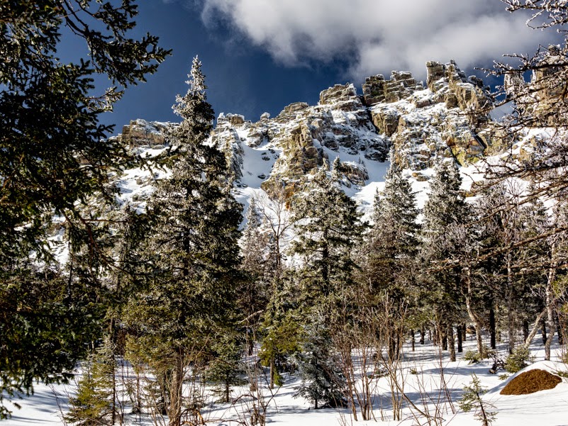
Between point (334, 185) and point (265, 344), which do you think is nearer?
point (265, 344)

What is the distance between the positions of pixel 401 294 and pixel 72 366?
2016 cm

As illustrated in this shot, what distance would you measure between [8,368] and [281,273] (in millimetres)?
16823

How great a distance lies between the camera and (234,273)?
47.8 ft

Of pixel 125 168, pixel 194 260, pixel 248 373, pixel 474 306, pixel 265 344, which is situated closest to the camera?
pixel 248 373

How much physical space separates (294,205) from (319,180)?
2.13 m

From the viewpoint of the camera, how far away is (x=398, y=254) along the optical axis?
22952 millimetres

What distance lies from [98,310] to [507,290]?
67.1ft

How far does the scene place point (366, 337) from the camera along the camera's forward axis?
6.91m

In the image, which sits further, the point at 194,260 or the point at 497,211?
the point at 194,260

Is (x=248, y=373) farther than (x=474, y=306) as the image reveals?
No

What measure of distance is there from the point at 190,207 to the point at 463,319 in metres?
19.7

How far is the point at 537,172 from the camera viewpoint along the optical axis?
3.94m

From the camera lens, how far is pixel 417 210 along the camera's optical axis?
24.1 metres

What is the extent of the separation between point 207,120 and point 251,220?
88.1ft

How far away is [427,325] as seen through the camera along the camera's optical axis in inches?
1056

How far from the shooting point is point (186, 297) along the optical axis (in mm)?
12458

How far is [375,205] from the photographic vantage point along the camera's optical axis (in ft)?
104

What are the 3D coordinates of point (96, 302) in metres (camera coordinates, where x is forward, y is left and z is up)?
(5.45, 3.14, -1.50)

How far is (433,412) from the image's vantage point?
8.96m

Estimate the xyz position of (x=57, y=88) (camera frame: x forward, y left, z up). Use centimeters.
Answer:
(469, 328, 179)

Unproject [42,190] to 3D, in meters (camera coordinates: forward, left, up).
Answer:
(4.26, 3.18, 0.30)

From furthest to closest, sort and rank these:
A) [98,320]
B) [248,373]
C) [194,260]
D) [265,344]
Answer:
[265,344] > [194,260] > [98,320] > [248,373]
